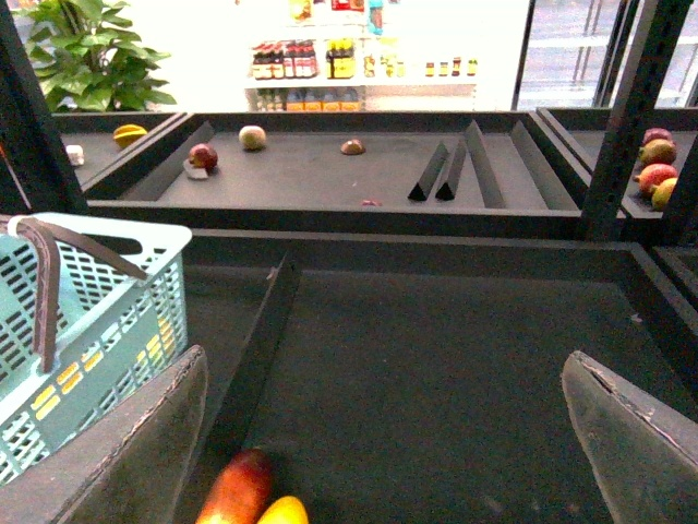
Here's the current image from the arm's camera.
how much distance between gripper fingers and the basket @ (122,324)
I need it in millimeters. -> 436 millimetres
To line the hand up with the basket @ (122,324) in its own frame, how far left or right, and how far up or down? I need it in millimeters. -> 249 millimetres left, then 212 millimetres down
